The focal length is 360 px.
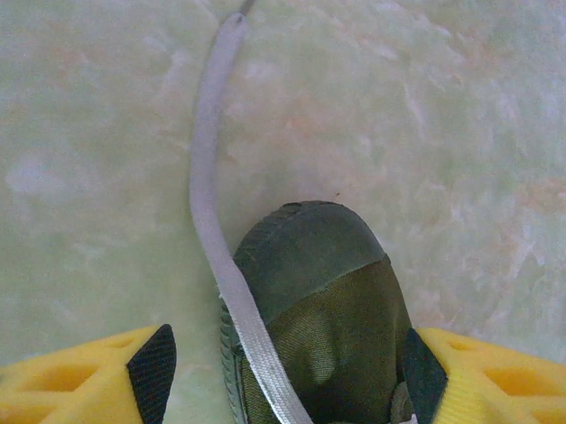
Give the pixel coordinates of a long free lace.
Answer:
[206,167]

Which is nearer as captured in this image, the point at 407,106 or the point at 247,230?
the point at 247,230

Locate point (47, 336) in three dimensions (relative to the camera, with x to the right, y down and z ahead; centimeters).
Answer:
(-9.4, 5.0, 14.1)

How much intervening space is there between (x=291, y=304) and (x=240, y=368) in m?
0.033

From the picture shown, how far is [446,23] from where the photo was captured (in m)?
0.277

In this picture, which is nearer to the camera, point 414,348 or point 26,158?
point 414,348

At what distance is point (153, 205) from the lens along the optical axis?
0.538 feet

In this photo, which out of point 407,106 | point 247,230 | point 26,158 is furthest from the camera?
point 407,106

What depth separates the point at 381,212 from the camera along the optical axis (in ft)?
0.752

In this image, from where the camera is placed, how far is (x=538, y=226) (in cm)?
31.6

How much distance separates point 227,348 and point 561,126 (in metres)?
0.390

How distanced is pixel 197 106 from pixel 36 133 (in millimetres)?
70

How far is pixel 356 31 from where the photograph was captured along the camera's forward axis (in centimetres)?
23.2

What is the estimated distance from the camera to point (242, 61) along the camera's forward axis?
7.53 inches

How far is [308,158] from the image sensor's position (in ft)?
0.675

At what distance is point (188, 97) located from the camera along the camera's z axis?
17.6 centimetres

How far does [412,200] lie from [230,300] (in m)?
0.156

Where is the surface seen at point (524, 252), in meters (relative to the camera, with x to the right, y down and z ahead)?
(0.208, 0.035, 0.302)

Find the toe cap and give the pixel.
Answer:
(308,257)
